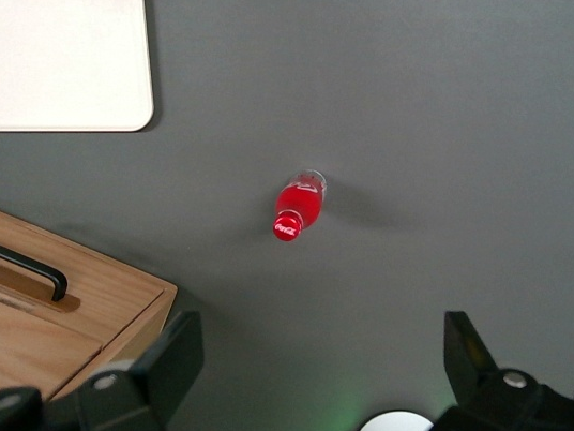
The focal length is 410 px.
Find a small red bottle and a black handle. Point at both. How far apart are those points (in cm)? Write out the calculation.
Small red bottle: pixel (300, 199), depth: about 47.4 cm
Black handle: pixel (26, 263), depth: about 50.4 cm
Gap across the image: about 35.1 cm
Depth gap = 50.4 - 47.4 = 3.0 cm
Total distance = sqrt(gap across the image^2 + depth gap^2) = sqrt(35.1^2 + 3.0^2) = 35.2 cm
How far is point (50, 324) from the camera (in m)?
0.468
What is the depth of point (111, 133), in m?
0.582
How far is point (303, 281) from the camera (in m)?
0.624
